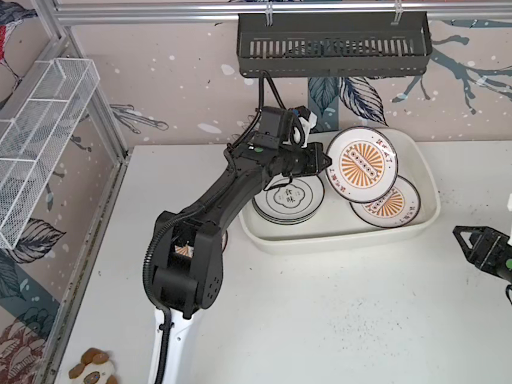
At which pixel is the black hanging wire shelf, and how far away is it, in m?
(304, 44), 1.080 m
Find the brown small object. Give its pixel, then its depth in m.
(94, 376), 0.816 m
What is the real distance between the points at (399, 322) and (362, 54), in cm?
63.7
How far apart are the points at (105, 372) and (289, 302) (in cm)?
37.8
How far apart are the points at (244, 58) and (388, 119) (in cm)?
46.1
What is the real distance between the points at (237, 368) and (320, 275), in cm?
26.0
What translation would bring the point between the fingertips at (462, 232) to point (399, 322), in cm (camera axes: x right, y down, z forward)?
-8.4, 20.3, 13.3
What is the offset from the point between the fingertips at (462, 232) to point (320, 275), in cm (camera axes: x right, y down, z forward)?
-24.8, 11.8, 20.0
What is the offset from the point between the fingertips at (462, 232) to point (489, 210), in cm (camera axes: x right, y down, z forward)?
18.5, -2.2, 32.1
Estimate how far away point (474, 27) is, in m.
1.006
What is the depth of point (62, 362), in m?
0.869
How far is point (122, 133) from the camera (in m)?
1.237
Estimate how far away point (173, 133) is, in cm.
123.3
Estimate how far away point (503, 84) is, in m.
1.124
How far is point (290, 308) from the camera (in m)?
0.932
